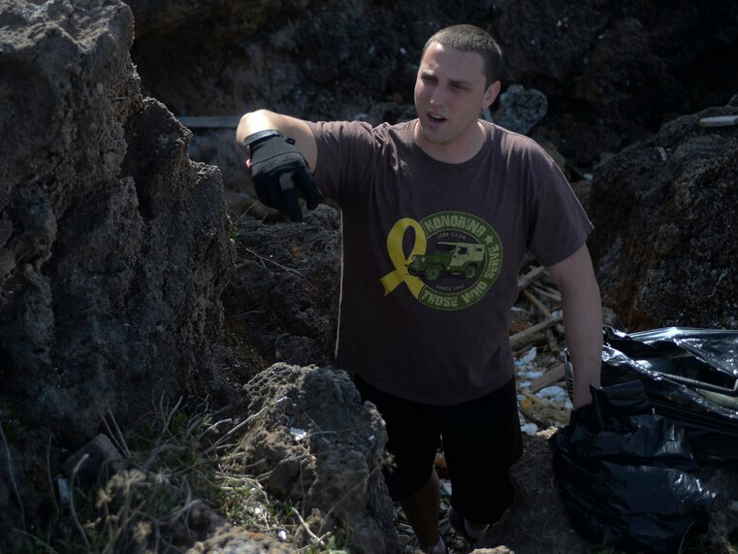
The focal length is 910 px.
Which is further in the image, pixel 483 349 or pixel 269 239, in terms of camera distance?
pixel 269 239

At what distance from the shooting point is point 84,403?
2688 mm

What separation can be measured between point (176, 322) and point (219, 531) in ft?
2.91

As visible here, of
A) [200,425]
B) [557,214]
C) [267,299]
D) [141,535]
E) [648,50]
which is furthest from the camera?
[648,50]

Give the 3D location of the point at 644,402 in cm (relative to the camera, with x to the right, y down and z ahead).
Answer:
(104, 47, 343)

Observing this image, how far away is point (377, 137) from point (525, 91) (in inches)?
178

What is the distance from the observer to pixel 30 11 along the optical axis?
2819mm

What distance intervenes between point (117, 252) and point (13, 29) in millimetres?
750

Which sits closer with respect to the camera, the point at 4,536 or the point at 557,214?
the point at 4,536

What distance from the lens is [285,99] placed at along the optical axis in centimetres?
737

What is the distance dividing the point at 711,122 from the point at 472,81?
8.29ft

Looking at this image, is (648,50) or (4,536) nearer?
(4,536)

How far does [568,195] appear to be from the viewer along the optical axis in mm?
3503

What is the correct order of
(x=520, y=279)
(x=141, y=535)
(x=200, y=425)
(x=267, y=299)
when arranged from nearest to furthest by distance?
(x=141, y=535) → (x=200, y=425) → (x=267, y=299) → (x=520, y=279)

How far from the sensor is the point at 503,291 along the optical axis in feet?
11.9

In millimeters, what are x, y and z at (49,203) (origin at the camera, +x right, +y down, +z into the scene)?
(-976, -225, 2770)

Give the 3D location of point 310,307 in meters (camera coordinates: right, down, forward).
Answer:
(-0.28, 0.14, 4.36)

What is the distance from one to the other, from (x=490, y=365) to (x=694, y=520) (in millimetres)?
1011

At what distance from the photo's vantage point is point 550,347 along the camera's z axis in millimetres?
6007

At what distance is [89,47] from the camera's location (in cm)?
278

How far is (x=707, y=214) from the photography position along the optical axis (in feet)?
16.3

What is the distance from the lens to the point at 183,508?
8.06ft

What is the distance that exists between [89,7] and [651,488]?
251cm
